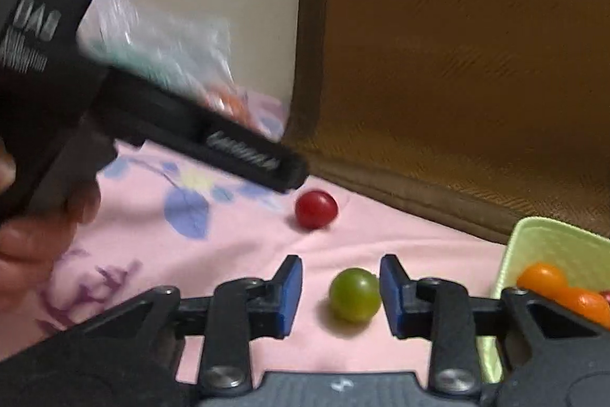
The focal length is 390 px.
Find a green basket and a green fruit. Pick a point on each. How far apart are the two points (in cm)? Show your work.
Green basket: at (595, 262), depth ~ 22.0 cm
Green fruit: at (352, 293), depth ~ 19.4 cm
Offset in the image plane ~ 16.8 cm
Depth offset = 22.0 - 19.4 = 2.6 cm
Total distance = sqrt(offset in the image plane**2 + depth offset**2) = sqrt(16.8**2 + 2.6**2) = 17.0 cm
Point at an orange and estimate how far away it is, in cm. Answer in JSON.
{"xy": [546, 279], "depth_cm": 21.0}
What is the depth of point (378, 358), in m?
0.18
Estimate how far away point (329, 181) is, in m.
0.36
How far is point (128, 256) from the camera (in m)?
0.21
